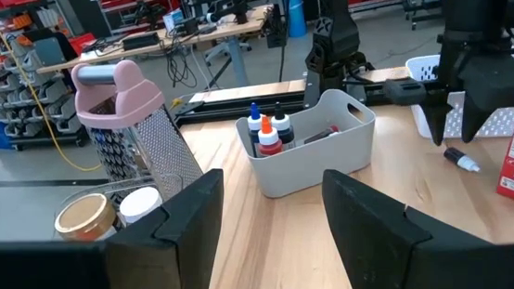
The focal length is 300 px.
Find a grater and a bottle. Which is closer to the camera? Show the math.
Grater: pixel (138, 142), depth ≈ 37.3 cm
Bottle: pixel (270, 143), depth ≈ 41.2 cm
Comparison: 37.3 < 41.2
Answer: grater
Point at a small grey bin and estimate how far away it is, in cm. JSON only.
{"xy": [289, 171], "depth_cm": 41.6}
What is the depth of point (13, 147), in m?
3.072
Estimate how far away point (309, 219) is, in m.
0.397
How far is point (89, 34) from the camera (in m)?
2.616
